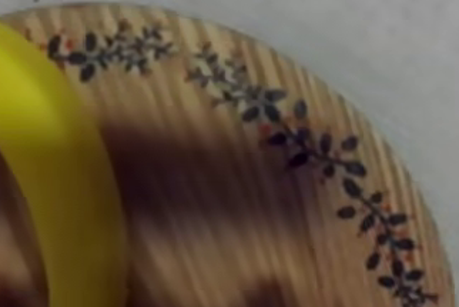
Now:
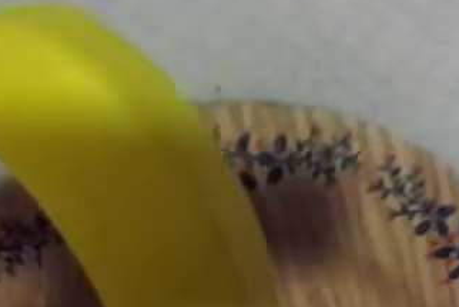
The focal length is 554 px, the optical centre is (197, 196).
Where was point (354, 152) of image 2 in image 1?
[166, 42]
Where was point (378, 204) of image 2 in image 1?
[198, 93]
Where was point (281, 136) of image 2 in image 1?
[90, 34]
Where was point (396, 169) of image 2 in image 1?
[213, 55]
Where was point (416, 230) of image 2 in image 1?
[244, 117]
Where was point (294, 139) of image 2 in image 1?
[103, 35]
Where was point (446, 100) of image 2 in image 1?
out of view
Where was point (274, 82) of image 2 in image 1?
out of view
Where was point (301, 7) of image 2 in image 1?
out of view
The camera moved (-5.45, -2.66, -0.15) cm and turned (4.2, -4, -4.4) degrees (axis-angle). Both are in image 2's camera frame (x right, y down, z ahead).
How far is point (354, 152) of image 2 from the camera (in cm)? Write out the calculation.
Same point in image 1: (166, 42)
Lens distortion: too large to triangulate
Estimated depth ≈ 21.0 cm
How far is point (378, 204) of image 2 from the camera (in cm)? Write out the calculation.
Same point in image 1: (198, 93)
Lens distortion: too large to triangulate
Estimated depth ≈ 21.1 cm
